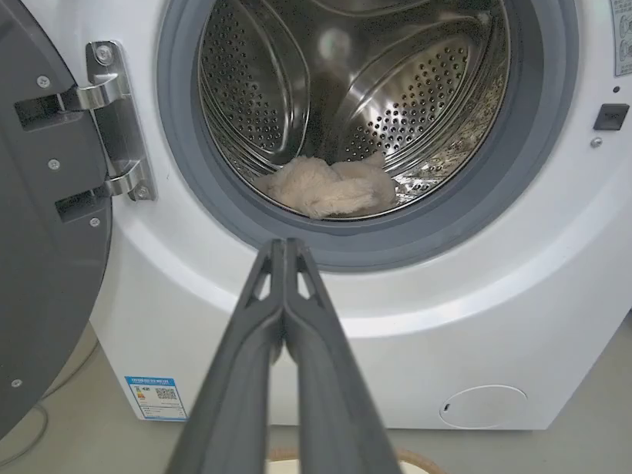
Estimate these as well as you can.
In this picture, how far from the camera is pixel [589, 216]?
It's roughly 0.365 m from the lens.
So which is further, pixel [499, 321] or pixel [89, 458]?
Pixel [89, 458] sits farther back.
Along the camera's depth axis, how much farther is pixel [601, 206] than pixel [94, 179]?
Looks like 0.073 m.
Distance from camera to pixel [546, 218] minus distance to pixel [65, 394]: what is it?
Approximately -0.249 m.
